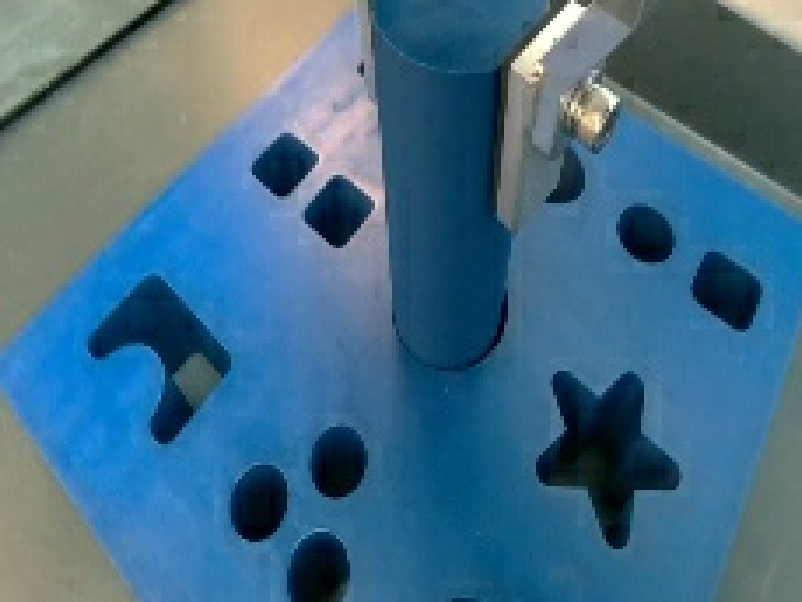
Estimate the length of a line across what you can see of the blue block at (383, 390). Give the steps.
True size ~ 23.9 cm
Endpoints: (75, 283), (736, 514)
Size in pixels = sqrt((736 - 75)**2 + (514 - 283)**2) = 700 px
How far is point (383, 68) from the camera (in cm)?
11.8
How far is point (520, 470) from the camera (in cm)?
17.3
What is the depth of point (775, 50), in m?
0.260
